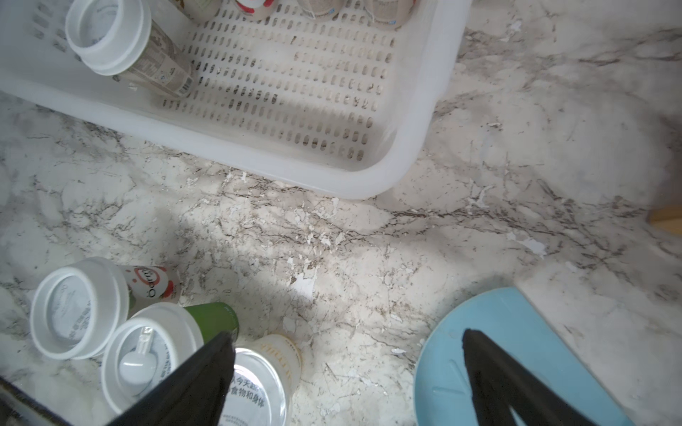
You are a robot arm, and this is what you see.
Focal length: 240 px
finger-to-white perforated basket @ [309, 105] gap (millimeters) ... 217
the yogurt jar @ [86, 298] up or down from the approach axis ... down
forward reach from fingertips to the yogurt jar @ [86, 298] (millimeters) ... 74
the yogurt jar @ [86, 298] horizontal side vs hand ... left
